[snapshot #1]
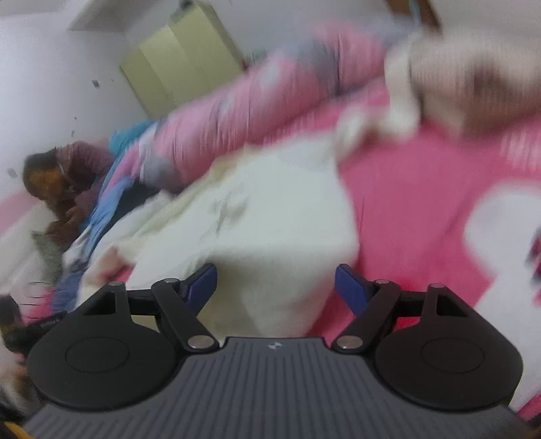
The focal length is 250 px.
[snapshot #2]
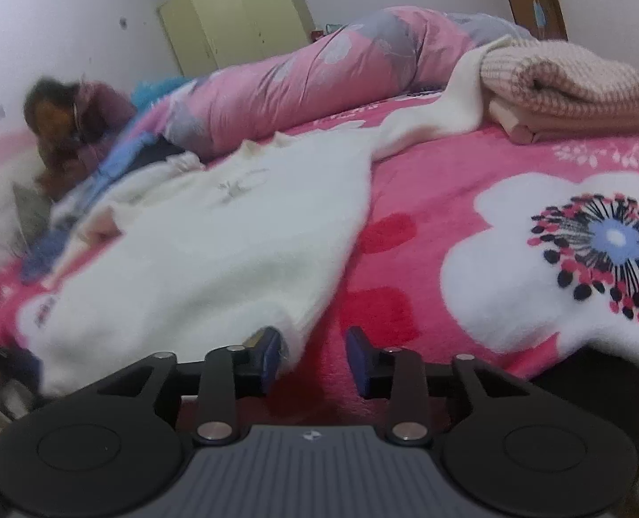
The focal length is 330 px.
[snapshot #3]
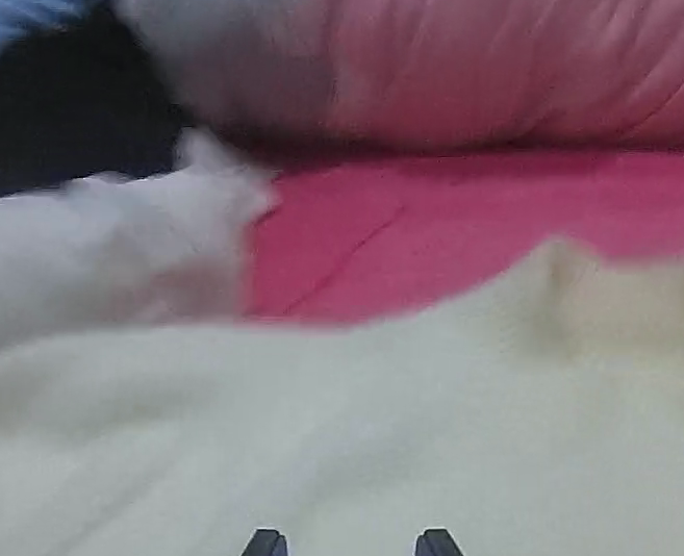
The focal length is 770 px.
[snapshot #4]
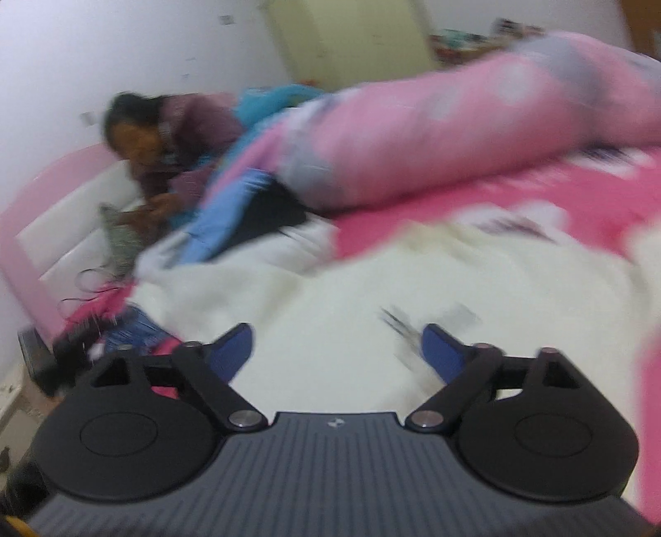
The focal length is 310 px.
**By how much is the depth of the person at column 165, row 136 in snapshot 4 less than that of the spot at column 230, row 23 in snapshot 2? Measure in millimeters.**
1119 mm

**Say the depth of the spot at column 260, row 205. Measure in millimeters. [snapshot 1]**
roughly 381 mm

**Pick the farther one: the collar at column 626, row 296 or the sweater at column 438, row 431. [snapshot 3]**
the collar

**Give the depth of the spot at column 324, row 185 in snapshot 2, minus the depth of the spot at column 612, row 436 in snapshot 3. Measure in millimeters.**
156 mm

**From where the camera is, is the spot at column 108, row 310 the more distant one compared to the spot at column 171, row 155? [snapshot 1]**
no

